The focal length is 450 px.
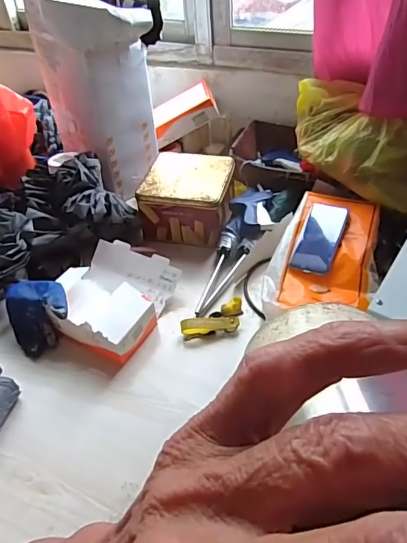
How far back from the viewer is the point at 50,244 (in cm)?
98.2

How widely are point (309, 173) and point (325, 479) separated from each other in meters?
0.988

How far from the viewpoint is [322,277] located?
2.741ft

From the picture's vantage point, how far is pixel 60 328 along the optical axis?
0.812 metres

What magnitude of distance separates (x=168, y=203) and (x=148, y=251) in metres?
0.109

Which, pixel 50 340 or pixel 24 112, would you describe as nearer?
pixel 50 340

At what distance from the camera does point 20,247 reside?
869 millimetres

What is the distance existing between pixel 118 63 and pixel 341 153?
19.79 inches

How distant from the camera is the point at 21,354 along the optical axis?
838mm

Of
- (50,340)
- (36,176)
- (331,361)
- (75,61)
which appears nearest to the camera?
(331,361)

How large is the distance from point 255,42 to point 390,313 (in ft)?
2.778

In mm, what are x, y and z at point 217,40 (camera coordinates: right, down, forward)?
(36, -612, 1142)

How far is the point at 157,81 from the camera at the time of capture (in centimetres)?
126.2

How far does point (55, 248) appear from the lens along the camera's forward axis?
0.981m

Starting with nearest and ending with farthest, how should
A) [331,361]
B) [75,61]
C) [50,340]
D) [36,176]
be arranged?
1. [331,361]
2. [50,340]
3. [75,61]
4. [36,176]

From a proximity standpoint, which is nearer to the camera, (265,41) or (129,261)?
(129,261)

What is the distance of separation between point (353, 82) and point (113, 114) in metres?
0.555

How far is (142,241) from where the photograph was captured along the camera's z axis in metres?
1.029

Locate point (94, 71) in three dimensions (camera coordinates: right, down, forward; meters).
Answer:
(-0.227, -0.418, 0.906)

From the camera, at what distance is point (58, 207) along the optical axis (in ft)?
3.171

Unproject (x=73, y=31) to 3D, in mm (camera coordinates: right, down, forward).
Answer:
(-259, -480, 862)

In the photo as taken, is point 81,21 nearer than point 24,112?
Yes

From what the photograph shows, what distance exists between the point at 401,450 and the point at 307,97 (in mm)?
1034
